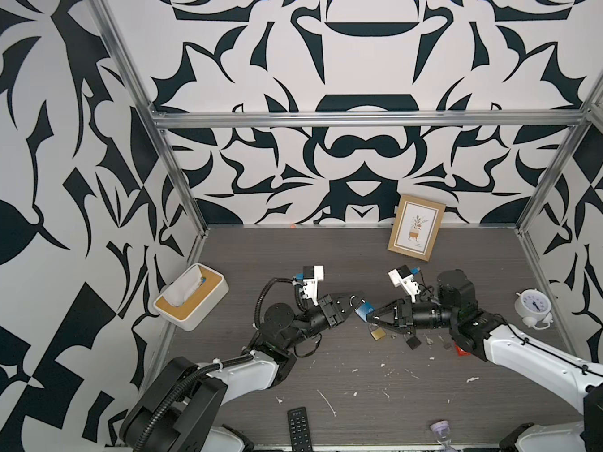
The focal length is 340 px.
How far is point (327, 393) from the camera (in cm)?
86.6
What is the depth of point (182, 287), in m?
0.98
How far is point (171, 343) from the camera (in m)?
0.96
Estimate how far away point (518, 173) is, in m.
1.13
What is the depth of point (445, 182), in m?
1.17
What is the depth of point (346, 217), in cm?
125.3
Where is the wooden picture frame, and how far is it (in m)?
(416, 225), 1.117 m
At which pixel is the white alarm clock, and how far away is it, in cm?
(534, 307), 100.1 cm
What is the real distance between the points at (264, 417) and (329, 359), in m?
0.21
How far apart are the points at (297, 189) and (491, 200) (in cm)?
68.6
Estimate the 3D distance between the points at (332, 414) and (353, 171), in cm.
73.4
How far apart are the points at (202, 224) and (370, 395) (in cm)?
86.2
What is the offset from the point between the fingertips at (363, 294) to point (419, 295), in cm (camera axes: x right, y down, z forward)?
12.3, 0.1, -1.4
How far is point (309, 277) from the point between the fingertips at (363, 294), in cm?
12.7
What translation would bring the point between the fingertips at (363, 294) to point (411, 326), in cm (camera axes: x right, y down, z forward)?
9.3, 5.7, -7.6
